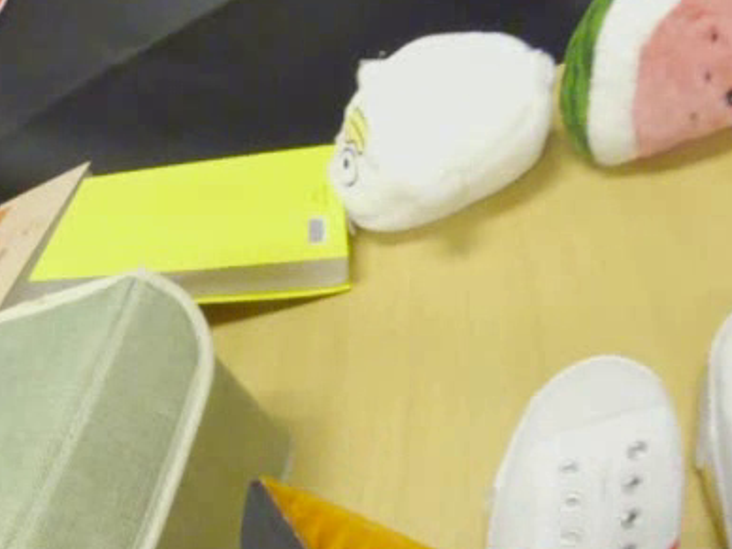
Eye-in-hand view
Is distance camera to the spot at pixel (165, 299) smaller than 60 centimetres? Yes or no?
Yes.

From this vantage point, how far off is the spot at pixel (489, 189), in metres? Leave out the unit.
0.433

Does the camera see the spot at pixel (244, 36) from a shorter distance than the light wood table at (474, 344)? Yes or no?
No.

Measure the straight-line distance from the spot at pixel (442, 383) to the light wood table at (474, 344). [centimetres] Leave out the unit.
3.6

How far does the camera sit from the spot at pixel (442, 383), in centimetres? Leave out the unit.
36.6

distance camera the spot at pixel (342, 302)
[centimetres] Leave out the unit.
45.7

